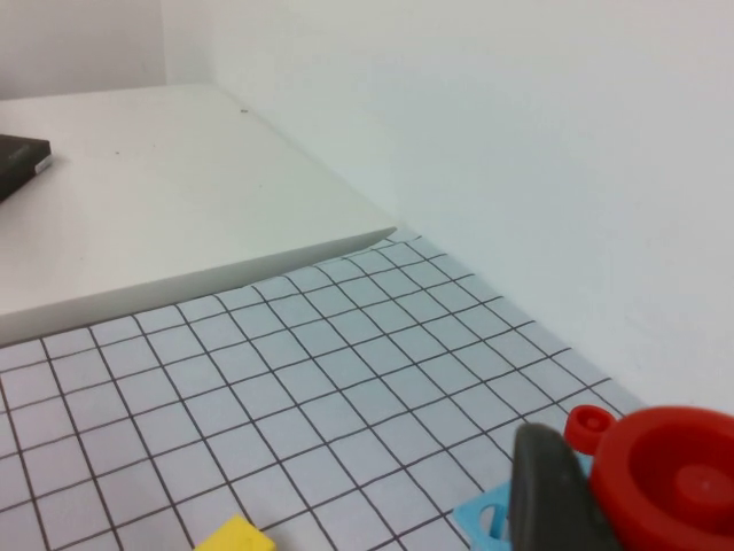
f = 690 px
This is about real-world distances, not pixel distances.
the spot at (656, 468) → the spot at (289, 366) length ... 49.7 cm
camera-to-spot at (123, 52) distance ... 124.5 cm
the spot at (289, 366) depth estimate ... 59.0 cm
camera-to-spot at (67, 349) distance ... 58.7 cm
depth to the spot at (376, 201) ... 84.5 cm
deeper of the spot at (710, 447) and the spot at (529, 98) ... the spot at (529, 98)
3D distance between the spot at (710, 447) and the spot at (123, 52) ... 131.1 cm
